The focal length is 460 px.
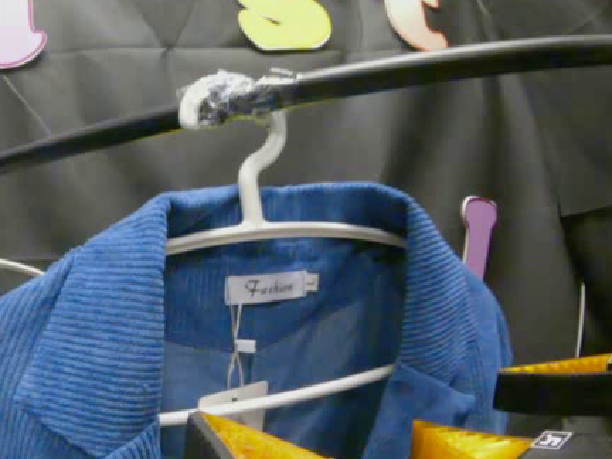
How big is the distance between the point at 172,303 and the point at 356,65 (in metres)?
0.158

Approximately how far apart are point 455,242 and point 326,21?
46.8cm

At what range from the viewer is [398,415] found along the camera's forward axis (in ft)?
0.735

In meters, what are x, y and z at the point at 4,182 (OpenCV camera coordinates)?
(-0.410, -0.078, 0.522)

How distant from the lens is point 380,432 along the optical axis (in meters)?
0.227

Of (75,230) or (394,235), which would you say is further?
(75,230)

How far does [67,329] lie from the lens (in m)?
0.144

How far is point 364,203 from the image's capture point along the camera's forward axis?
0.814ft

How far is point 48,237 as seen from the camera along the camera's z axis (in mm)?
527

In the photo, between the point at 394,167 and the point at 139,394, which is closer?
the point at 139,394

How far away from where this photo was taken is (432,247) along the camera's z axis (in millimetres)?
237

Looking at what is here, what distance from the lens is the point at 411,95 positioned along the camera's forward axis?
77.3cm

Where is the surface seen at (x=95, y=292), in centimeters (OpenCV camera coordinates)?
(-7.6, 2.7, 15.3)

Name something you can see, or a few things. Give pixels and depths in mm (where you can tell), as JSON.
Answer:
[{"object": "blue corduroy jacket", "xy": [74, 445], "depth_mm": 135}, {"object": "black rail", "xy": [442, 65]}]

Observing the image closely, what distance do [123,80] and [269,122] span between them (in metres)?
0.494

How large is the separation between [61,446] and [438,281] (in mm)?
194

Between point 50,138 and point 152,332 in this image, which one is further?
point 50,138

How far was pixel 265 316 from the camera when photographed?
23.2cm
